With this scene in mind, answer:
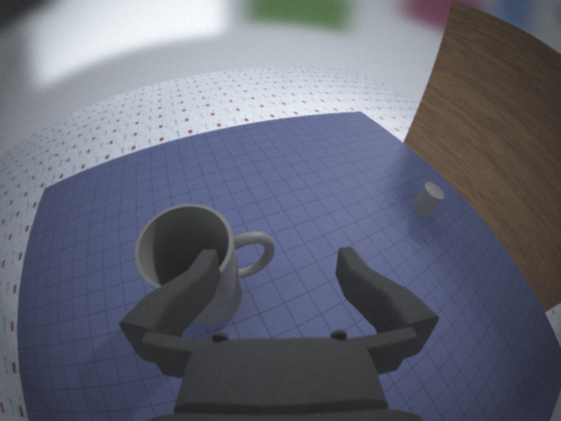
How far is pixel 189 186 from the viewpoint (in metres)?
0.324

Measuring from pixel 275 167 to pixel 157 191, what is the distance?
0.646 feet

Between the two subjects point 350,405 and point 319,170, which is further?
point 319,170

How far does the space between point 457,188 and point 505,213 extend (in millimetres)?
220

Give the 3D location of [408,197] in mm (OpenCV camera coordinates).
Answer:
(228, -23, 353)

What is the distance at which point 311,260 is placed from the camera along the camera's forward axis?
26.0 cm

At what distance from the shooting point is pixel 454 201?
1.195ft

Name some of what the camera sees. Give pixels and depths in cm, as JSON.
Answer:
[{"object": "cylinder", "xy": [428, 199], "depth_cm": 30.1}, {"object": "mug", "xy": [183, 244], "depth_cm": 20.0}]

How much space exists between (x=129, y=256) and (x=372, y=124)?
600 millimetres

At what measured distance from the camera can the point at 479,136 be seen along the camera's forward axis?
0.514 meters

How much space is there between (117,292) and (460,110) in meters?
0.990

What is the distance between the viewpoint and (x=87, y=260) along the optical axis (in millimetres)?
220

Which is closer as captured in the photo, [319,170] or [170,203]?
[170,203]

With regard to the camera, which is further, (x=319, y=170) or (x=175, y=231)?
(x=319, y=170)

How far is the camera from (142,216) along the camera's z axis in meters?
0.278

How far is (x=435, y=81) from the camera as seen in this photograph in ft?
1.924

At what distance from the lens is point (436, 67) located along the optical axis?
0.554 meters

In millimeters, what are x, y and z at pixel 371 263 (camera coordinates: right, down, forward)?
(115, 67, 263)
